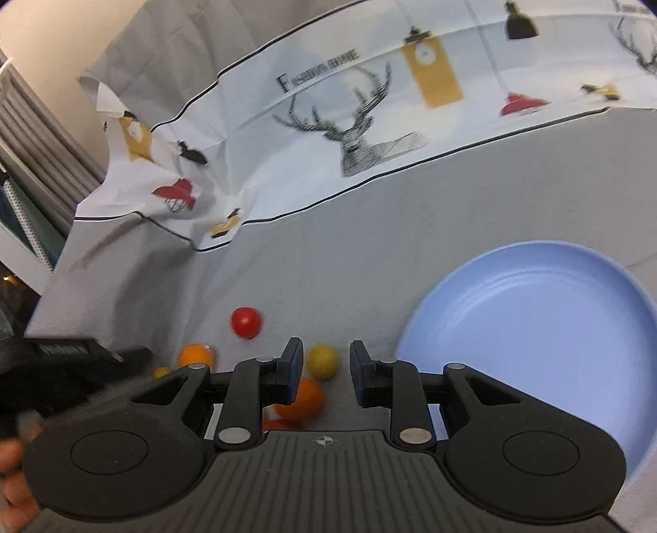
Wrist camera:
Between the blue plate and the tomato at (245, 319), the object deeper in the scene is the tomato.
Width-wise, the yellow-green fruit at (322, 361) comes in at 2.8 cm.
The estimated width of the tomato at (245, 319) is 3.2 cm.
